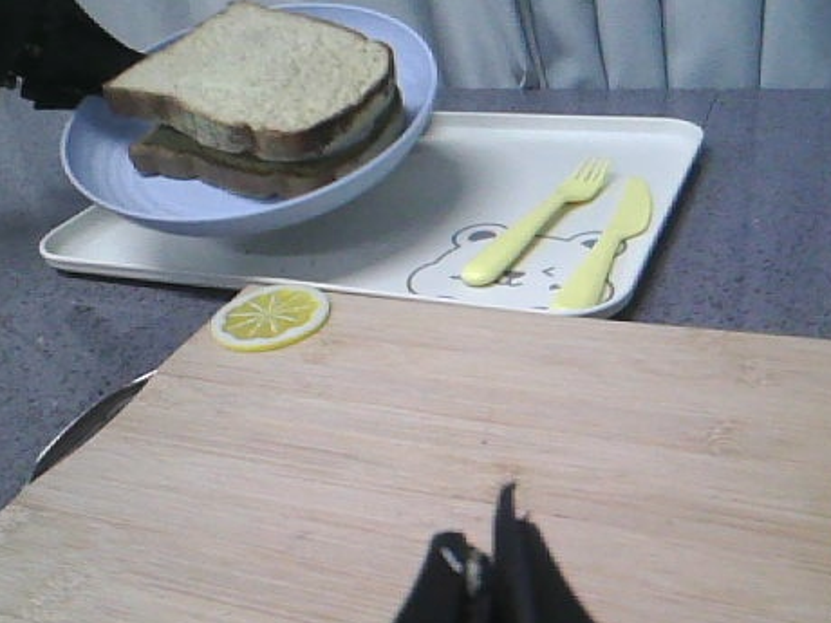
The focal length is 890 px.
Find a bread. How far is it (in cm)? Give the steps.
Position in the image: (262, 83)
Edges: (148, 56), (389, 113)
Span in pixels = √((389 - 148)² + (113 - 56)²) = 248 px
Actual span ≈ 15.6 cm
Distance = focal length × actual span / span in pixels = 890 × 15.6 / 248 = 56.0 cm
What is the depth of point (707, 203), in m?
0.545
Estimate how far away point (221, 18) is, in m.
0.572
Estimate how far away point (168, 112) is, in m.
0.522
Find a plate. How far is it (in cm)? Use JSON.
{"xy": [177, 206], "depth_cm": 53.5}
